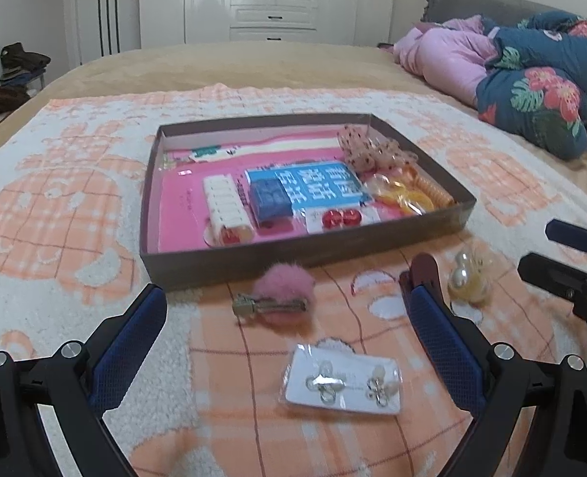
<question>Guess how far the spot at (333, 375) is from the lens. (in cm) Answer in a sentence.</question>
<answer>The camera sees the spot at (333, 375) at a depth of 15.4 cm.</answer>
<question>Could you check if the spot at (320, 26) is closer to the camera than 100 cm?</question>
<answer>no</answer>
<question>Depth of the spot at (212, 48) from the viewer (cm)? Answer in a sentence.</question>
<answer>The spot at (212, 48) is at a depth of 111.1 cm.</answer>
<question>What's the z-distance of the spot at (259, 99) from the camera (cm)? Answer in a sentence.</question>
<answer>Relative to the camera, the spot at (259, 99) sits at a depth of 50.1 cm.</answer>
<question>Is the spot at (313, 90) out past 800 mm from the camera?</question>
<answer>no</answer>
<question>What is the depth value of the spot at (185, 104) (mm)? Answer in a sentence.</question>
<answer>From the viewpoint of this photo, the spot at (185, 104) is 479 mm away.</answer>
